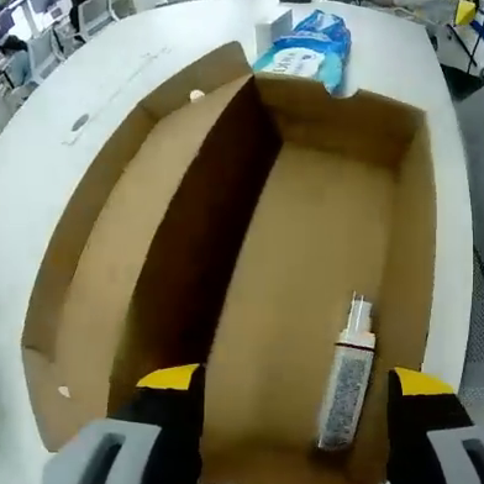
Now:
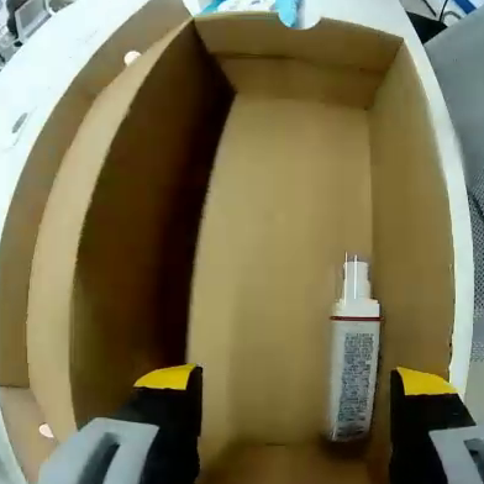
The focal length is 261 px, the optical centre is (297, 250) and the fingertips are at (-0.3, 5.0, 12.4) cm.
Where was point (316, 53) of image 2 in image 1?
[352, 117]
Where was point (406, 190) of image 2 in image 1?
[410, 245]
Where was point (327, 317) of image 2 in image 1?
[332, 343]
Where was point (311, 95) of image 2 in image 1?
[346, 151]
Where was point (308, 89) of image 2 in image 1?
[343, 145]
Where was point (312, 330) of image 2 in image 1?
[318, 352]
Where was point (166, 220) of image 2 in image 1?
[214, 240]
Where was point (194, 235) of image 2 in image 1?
[235, 255]
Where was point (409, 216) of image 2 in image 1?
[408, 267]
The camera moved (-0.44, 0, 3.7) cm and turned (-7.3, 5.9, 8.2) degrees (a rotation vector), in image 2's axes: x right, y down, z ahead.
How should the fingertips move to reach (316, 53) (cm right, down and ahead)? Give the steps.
Same point in image 1: (352, 117)
Lens distortion: too large to triangulate
Estimated depth ≈ 15.4 cm
Right of the camera ≈ 1.5 cm
Down from the camera ≈ -14.7 cm
From the fingertips = (right, down, depth) − fingertips = (1.5, -14.7, 15.4) − (-0.3, 5.0, 12.4) = (1.8, -19.7, 3.0) cm
Between the fingers? no
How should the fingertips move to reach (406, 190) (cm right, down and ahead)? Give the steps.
Same point in image 1: (410, 245)
Lens distortion: large, but it mostly cancels out here
Without the rotation = (410, 245) rotated by (7.3, -5.9, -8.2) degrees = (377, 198)
Parallax in x = 377 − 406 = -29 px
Pixels from centre = 377 − 297 = 80 px
Depth = (focal length × move right − pixels from centre × move ahead) ÷ parallax = (261 × (-0.44) − 80 × 3.7) ÷ (-29) = (-114.84 − 296) ÷ (-29) = -410.84 ÷ (-29) = 14.2 cm
Right of the camera ≈ 6.5 cm
Down from the camera ≈ -3.5 cm
From the fingertips = (right, down, depth) − fingertips = (6.5, -3.5, 14.2) − (-0.3, 5.0, 12.4) = (6.8, -8.5, 1.8) cm
Between the fingers? no
